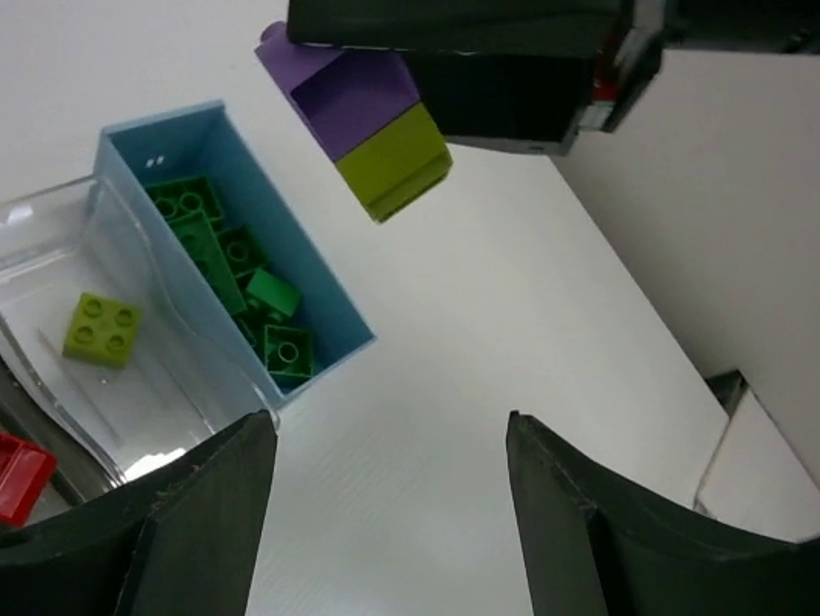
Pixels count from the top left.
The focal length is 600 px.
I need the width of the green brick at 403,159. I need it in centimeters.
Approx. 3.1 cm.
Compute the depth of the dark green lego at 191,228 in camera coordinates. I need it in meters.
Approx. 0.357 m.
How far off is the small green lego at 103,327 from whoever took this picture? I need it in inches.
Approx. 12.7 in.
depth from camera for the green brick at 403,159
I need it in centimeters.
Approx. 18.0 cm.
